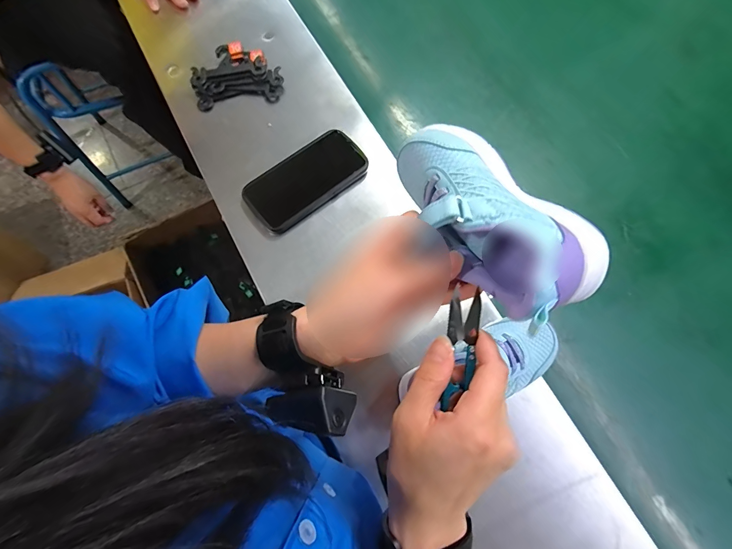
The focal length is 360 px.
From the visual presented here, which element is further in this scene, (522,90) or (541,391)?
(522,90)

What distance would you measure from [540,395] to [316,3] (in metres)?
0.687

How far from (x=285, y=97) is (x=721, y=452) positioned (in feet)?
2.288

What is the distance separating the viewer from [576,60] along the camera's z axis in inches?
22.47

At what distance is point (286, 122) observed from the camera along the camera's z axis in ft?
1.660

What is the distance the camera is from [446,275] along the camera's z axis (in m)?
0.254

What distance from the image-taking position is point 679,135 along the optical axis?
524mm

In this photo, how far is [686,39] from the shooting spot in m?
0.568

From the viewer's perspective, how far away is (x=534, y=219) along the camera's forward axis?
0.224 metres

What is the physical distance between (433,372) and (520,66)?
1.819 ft

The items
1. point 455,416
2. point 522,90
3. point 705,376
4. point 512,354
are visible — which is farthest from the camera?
point 522,90

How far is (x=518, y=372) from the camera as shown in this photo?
365mm

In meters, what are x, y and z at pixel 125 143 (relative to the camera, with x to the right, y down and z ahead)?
(-0.864, -0.473, 1.296)

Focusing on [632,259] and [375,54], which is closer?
[632,259]

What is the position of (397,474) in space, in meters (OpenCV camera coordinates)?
(0.020, 0.125, 0.225)

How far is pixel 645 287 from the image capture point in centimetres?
47.4

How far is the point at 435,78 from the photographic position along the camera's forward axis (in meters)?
0.550

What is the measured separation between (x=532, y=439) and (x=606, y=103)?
499 millimetres

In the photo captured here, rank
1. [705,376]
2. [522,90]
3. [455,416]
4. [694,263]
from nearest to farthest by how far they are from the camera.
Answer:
[455,416] < [705,376] < [694,263] < [522,90]

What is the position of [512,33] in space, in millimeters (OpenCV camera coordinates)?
(236, -390, 582)

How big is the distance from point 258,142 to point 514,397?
0.452 m

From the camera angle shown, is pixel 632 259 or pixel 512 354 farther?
pixel 632 259

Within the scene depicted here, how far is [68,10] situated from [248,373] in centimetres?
90.2
